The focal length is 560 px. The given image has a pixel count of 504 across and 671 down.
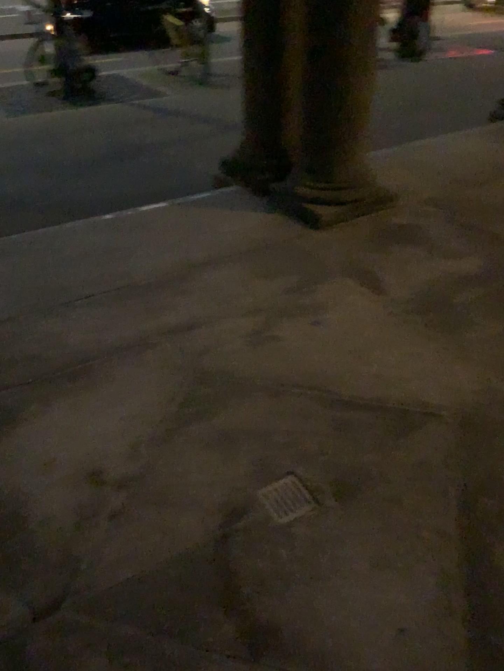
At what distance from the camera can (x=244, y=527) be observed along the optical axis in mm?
1630

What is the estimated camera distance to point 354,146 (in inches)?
127

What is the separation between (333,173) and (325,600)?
244 cm

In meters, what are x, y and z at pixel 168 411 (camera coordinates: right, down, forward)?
(-0.30, 0.31, 2.04)

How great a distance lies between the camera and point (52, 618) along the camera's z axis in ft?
4.65

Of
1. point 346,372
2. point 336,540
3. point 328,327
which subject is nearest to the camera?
point 336,540

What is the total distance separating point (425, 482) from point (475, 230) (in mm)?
1942

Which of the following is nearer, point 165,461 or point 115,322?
point 165,461

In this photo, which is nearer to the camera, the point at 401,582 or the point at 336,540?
the point at 401,582

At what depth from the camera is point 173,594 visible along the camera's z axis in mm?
1460

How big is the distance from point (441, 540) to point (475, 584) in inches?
5.6

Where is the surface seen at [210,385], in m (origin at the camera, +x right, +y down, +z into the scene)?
(-0.16, 0.22, 2.15)

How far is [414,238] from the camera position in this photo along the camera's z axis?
10.3ft

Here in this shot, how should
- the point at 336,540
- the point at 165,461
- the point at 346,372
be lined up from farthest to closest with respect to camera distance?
the point at 346,372, the point at 165,461, the point at 336,540

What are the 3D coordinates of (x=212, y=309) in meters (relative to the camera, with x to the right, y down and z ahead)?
(-0.18, -0.09, 2.59)

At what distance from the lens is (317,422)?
1.98 m

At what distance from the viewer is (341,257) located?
298 cm

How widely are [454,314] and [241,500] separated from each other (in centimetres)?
137

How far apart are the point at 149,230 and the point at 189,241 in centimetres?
31

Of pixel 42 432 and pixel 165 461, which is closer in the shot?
pixel 165 461

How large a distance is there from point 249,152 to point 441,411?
2.51 metres

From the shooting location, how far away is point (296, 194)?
335 cm

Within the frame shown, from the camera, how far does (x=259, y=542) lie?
159 cm
